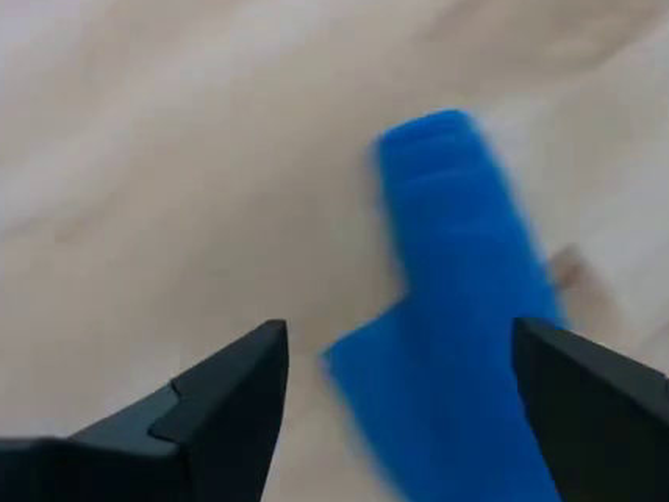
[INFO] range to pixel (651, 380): 7.2 centimetres
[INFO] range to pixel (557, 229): 17.5 centimetres
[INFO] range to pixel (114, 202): 17.3 centimetres
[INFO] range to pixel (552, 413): 8.6 centimetres
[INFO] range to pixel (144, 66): 17.5 centimetres
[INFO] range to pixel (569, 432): 8.1 centimetres
